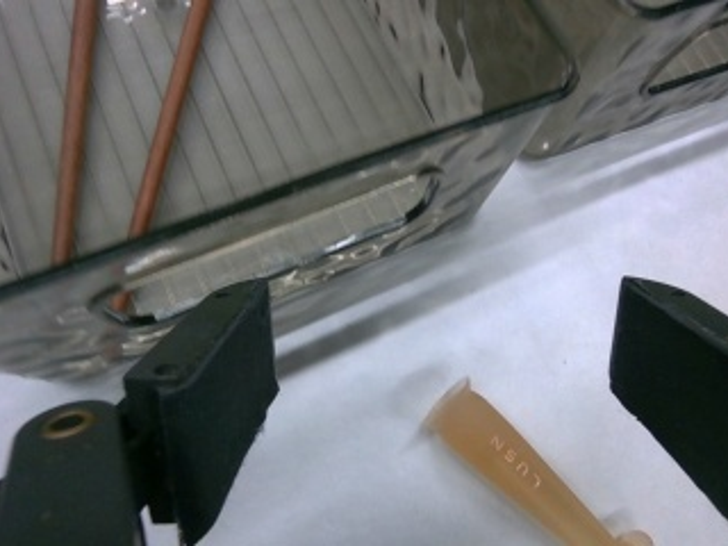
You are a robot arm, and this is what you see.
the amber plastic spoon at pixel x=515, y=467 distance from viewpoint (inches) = 5.7
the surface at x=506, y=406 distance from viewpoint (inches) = 6.4
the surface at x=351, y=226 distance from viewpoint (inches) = 5.1
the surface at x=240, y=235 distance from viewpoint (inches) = 4.2
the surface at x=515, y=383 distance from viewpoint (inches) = 6.5
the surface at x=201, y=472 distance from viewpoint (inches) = 2.8
